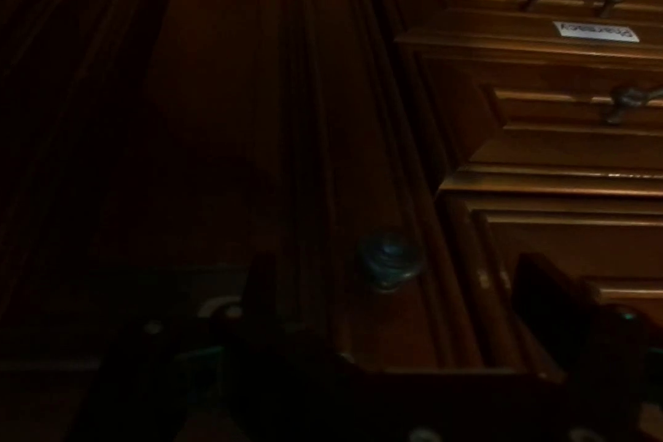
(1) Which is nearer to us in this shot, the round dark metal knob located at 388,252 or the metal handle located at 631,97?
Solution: The round dark metal knob
